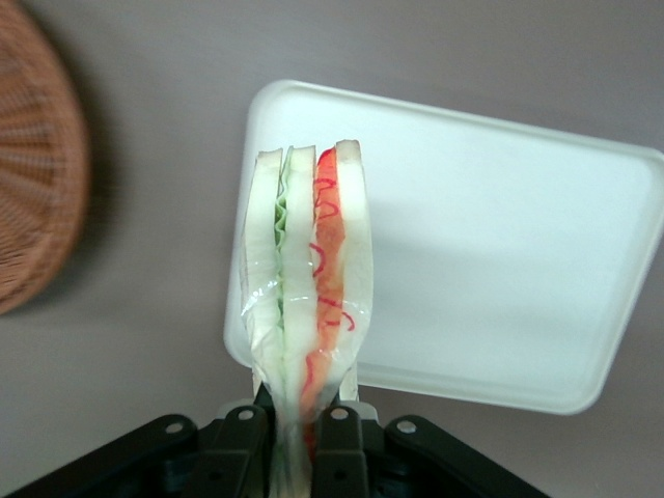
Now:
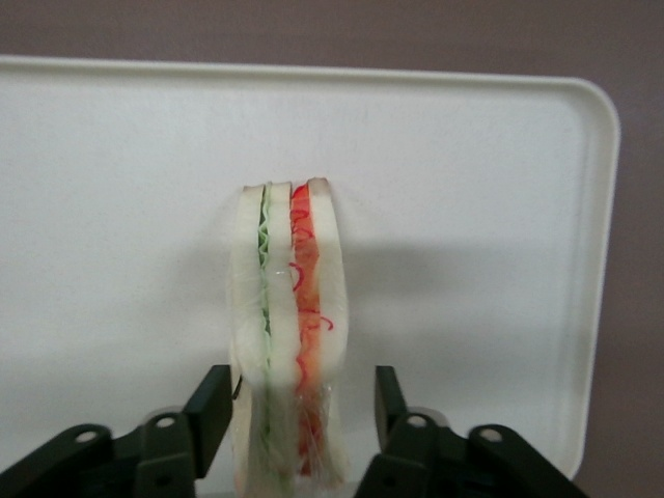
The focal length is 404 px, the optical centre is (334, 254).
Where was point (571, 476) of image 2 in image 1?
[586, 407]
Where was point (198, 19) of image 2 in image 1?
[432, 81]
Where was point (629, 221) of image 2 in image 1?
out of view
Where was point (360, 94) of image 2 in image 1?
[515, 141]
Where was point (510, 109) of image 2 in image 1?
[606, 165]
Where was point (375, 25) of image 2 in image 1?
[535, 100]
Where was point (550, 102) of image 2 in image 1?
[633, 164]
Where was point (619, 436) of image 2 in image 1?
[625, 389]
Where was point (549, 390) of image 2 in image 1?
[586, 348]
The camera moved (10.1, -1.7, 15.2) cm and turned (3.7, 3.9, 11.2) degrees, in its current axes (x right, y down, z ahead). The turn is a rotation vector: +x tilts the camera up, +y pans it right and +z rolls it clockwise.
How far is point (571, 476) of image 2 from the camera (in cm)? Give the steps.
In image 1: (586, 407)
Lens distortion: small
Corrected for the turn = (586, 407) rotated by (-3.7, -3.9, -11.2) degrees = (581, 381)
Disparity in y = 381 - 476 = -95 px
Pixels from centre = 381 - 254 = 127 px
Depth = (focal length * move down - pixels from centre * move ahead) / disparity = (404 * (-1.7) - 127 * 15.2) / (-95) = (-686.8 - 1930.4) / (-95) = -2617.2 / (-95) = 27.5 cm
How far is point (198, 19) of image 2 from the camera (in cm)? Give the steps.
In image 1: (432, 81)
Lens distortion: small
Corrected for the turn = (432, 81) rotated by (-3.7, -3.9, -11.2) degrees = (370, 100)
Disparity in x = 370 - 198 = 172 px
Pixels from centre = 370 - 334 = 36 px
Depth = (focal length * move right - pixels from centre * move ahead) / disparity = (404 * 10.1 - 36 * 15.2) / 172 = (4080.4 - 547.2) / 172 = 3533.2 / 172 = 20.5 cm
